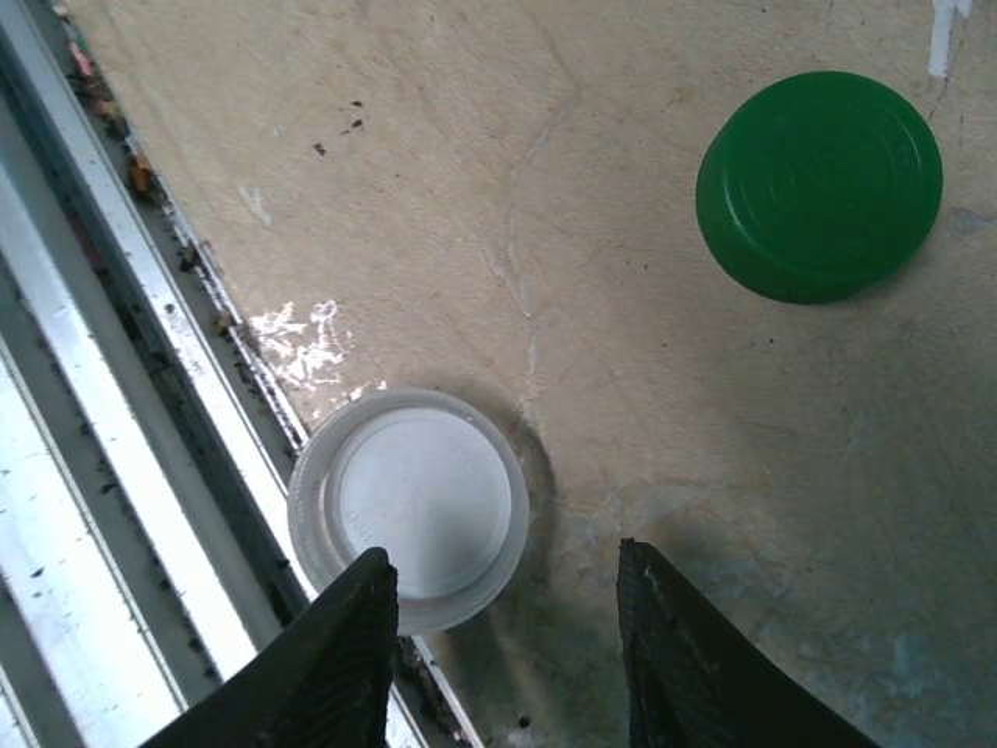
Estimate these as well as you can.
Input: Looking at the picture, what's the actual width of the dark green round plastic cap at (818, 184)? No need to be exact. Don't use digits.
Output: four centimetres
Input: From the camera, how far is the pale white round plastic cap at (408, 507)? No need to be exact. Don't use digits.
Output: eleven centimetres
